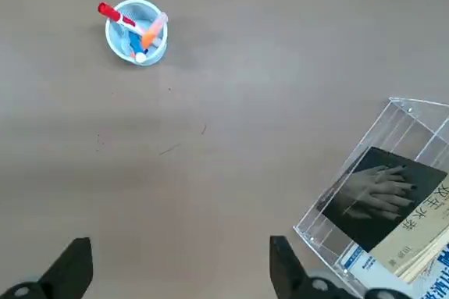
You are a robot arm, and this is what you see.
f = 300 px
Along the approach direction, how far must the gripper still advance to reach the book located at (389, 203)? 30.8 centimeters.
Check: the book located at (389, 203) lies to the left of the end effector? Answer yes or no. No.
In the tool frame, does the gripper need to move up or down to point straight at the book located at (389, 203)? Down.
